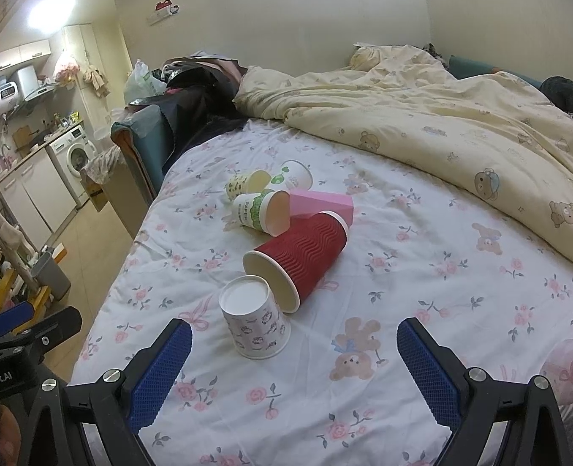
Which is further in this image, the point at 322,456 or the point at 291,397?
the point at 291,397

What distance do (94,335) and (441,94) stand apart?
1119 mm

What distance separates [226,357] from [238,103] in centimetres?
109.8

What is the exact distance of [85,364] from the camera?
238 mm

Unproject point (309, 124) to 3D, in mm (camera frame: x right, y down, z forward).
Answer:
(64, -317, 709)

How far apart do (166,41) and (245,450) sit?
6.486ft

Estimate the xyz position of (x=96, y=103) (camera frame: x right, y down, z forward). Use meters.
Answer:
(-2.265, -1.575, 2.189)

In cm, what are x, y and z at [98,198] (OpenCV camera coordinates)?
(-86.1, -16.8, 96.0)

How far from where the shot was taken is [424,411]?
0.557ft

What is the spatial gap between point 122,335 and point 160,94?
3.808 ft

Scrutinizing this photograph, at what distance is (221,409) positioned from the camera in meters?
0.212

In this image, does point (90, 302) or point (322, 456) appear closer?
point (322, 456)

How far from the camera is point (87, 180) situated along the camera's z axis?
0.854 metres

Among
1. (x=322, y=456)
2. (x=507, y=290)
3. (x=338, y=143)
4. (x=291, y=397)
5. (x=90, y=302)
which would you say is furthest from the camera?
(x=90, y=302)

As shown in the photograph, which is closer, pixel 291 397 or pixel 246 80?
pixel 291 397

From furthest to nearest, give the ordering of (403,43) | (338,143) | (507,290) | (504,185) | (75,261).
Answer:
1. (75,261)
2. (403,43)
3. (338,143)
4. (504,185)
5. (507,290)

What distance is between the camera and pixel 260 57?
1.372 m

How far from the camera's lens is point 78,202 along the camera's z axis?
2.131 metres

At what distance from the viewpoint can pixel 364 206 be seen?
437 millimetres

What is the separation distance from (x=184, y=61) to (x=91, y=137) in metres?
1.973

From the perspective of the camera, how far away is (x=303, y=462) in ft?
0.508

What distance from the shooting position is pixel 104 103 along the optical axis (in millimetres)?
2331

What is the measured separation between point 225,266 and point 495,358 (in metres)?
0.375
